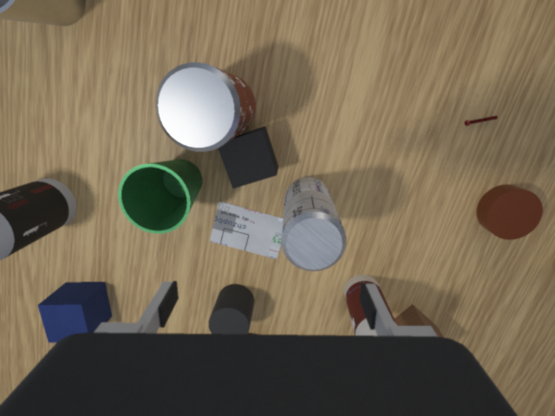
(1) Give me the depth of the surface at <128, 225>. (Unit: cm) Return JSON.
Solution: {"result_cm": 42.4}
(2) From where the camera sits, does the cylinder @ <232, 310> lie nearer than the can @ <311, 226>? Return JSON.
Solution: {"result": false}
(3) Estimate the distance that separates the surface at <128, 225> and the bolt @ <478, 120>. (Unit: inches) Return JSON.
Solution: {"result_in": 16.4}
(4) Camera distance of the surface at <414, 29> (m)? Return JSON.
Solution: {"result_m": 0.345}
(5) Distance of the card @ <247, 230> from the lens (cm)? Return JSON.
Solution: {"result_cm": 41.8}
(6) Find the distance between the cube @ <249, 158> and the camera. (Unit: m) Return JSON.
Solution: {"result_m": 0.344}
